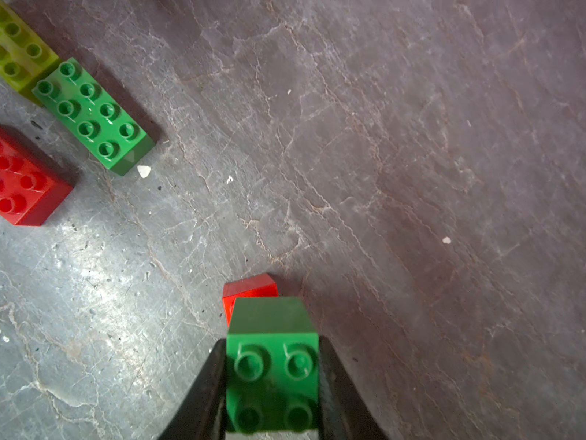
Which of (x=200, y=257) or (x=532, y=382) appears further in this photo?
(x=532, y=382)

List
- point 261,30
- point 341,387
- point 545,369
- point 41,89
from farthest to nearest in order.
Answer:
point 545,369 > point 261,30 > point 41,89 > point 341,387

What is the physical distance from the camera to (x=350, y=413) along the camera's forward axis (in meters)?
0.065

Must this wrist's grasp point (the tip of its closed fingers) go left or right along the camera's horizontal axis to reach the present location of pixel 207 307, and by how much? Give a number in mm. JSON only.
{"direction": "left", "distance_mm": 51}

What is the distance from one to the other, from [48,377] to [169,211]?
0.122 metres

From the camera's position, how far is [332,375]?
0.249 ft

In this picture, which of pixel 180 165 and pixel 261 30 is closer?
pixel 180 165

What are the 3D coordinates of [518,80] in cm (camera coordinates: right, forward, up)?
(20.5, 24.7, 12.0)

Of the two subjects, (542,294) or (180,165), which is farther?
(542,294)

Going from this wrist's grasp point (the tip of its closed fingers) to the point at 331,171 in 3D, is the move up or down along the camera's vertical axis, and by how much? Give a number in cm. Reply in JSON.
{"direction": "up", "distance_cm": 8.5}

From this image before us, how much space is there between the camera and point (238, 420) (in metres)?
0.079

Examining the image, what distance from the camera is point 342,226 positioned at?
19.7 centimetres

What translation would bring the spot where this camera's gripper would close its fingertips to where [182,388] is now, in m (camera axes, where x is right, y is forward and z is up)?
(-0.066, 0.066, -0.057)

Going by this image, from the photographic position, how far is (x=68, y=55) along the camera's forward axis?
153mm

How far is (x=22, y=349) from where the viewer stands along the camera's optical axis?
13.9 centimetres

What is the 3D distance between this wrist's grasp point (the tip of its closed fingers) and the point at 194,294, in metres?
0.093

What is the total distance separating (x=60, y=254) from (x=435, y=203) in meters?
0.281

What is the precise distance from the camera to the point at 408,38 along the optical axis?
0.725 feet

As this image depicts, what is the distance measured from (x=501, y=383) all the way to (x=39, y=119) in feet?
1.302

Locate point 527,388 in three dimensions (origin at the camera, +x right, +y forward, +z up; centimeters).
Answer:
(19.3, 23.0, -13.0)

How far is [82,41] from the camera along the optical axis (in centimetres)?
15.6

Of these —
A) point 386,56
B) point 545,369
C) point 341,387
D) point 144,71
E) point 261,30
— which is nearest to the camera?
point 341,387

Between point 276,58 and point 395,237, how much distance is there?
0.162 m

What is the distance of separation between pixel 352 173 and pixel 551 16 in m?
0.256

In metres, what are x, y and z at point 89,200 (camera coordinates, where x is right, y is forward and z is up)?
(-0.138, 0.153, 0.012)

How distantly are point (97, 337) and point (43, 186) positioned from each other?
0.310 ft

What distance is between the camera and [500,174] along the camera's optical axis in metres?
0.236
